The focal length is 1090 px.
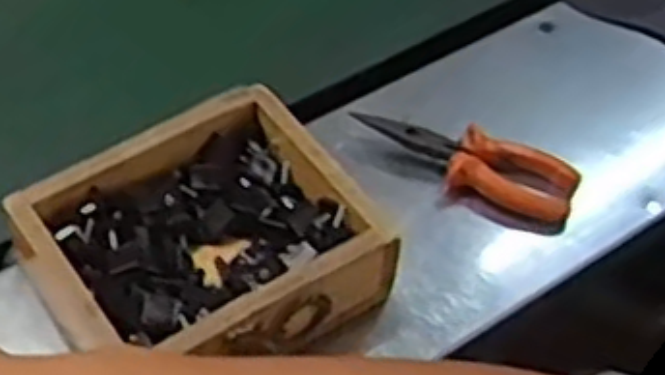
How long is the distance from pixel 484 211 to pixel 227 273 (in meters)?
0.182

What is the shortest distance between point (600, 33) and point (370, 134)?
23.0 centimetres

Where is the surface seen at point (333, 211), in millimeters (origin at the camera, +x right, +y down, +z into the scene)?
(1, 14, 657)

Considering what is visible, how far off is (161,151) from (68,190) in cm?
6.0

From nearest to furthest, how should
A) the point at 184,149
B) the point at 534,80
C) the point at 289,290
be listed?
the point at 289,290 < the point at 184,149 < the point at 534,80

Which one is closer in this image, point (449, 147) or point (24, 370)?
point (24, 370)

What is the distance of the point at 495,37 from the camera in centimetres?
84.3

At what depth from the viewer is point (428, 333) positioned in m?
0.661

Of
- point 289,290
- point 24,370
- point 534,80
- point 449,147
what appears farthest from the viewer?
point 534,80

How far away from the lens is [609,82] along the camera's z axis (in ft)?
2.802

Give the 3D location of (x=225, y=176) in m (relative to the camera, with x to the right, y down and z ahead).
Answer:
(-0.068, -0.007, 0.692)

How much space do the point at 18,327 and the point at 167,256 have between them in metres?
0.096

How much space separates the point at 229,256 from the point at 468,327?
0.151 m

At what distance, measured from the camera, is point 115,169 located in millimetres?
653

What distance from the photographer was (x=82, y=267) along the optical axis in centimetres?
62.5

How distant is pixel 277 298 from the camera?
1.957ft

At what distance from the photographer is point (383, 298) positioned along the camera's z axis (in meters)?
0.664

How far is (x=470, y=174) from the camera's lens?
0.722 m

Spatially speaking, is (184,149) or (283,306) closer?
(283,306)

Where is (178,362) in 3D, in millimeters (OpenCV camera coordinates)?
(-74, 84, 529)

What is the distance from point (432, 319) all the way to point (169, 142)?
0.192 m

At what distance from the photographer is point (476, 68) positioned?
84.0 cm
